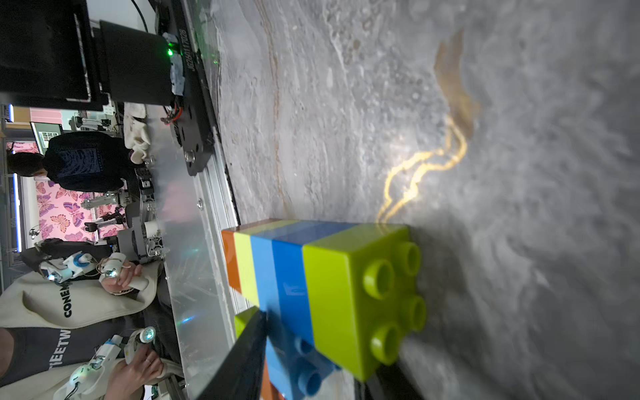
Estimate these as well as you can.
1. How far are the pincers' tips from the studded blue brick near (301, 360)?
Around 1.6 centimeters, I'd say.
